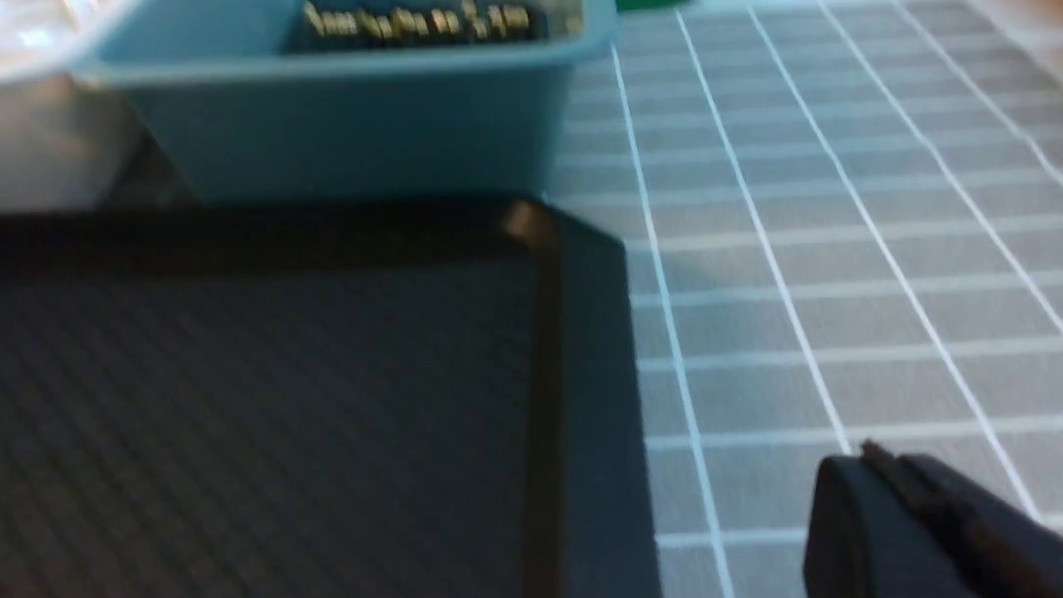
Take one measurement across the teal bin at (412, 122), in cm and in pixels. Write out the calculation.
Physical size ~ 20.3 cm
Edges: (86, 60), (581, 60)
Apparent size = 581 - 86 = 495 px
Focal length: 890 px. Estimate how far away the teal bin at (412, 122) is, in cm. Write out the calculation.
Depth = focal length * physical size / apparent size = 890 * 20.3 / 495 = 36.5 cm
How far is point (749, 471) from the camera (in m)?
0.304
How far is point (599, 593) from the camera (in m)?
0.230
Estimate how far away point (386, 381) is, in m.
0.340
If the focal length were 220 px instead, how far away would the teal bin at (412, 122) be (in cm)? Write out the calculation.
Depth = focal length * physical size / apparent size = 220 * 20.3 / 495 = 9.0 cm
